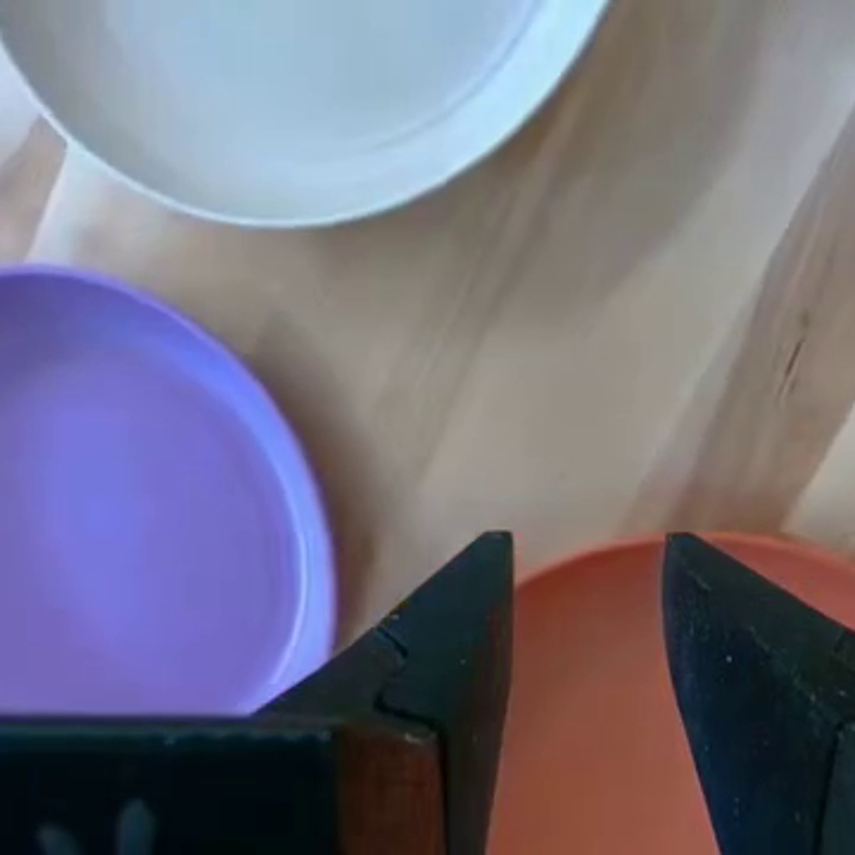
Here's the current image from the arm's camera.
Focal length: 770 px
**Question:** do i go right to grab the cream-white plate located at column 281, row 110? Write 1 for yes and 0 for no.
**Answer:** 0

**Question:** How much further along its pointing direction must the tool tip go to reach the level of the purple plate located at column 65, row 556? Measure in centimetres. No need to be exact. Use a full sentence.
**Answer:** Moving straight along its axis, the tool tip reaches the level of the purple plate located at column 65, row 556 after 14cm.

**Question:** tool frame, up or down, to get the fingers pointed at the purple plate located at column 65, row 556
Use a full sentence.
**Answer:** In the gripper's own frame, the vertical direction toward the purple plate located at column 65, row 556 is down.

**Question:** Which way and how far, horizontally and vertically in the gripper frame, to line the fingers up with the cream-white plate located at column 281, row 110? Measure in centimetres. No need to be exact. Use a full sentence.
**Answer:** The alignment correction needed for the cream-white plate located at column 281, row 110 in the tool frame is 9cm left and 7cm up.

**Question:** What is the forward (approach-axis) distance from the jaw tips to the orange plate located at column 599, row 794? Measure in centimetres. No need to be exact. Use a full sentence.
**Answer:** Moving straight along its axis, the tool tip reaches the level of the orange plate located at column 599, row 794 after 10cm.

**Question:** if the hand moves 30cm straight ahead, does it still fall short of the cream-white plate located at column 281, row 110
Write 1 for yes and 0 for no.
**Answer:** 0

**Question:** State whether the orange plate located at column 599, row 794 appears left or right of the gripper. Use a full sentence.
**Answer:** The orange plate located at column 599, row 794 lies to the gripper's right.

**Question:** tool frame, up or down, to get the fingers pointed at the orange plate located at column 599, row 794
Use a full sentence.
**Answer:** For pointing at the orange plate located at column 599, row 794, the required vertical shift in the end effector's frame is down.

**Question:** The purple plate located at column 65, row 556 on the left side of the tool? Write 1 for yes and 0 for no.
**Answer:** 1

